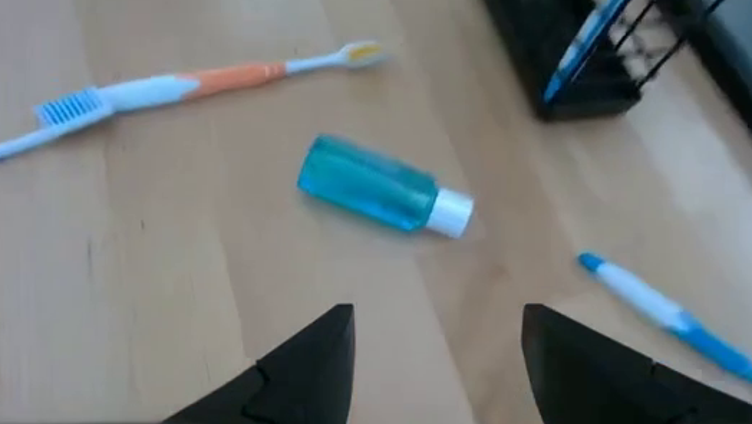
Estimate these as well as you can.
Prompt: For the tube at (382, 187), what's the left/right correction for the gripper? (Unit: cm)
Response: 2.0 cm to the left

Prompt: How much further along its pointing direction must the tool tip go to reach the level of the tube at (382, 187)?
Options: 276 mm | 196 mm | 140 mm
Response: 140 mm

